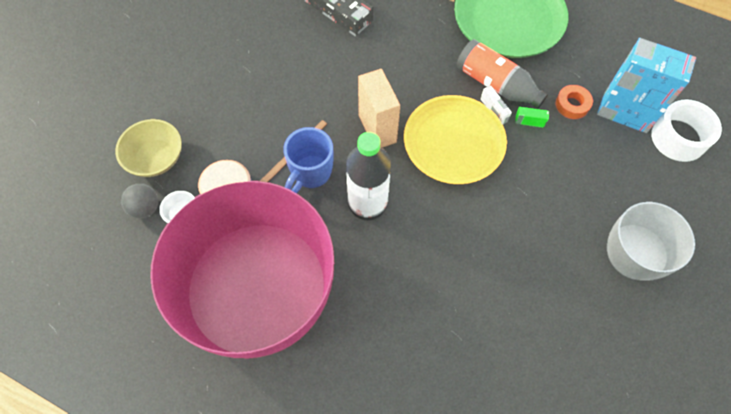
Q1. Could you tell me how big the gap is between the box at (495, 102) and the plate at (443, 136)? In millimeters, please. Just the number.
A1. 7

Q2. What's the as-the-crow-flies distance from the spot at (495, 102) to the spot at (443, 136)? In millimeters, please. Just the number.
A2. 110

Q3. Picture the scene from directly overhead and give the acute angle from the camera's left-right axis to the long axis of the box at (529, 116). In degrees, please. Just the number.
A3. 9

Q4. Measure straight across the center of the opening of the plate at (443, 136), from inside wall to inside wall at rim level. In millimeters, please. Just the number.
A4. 169

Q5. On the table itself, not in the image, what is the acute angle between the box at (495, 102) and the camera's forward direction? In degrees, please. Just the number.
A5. 29

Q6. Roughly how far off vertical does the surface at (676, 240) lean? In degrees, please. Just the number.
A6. 8

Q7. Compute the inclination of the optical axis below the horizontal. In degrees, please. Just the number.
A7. 65

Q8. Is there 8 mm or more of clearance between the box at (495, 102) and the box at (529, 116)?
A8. Yes

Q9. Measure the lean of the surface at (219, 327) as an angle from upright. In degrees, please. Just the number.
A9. 90

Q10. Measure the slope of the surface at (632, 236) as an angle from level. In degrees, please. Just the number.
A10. 0

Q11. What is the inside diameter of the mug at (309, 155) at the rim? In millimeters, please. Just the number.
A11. 70

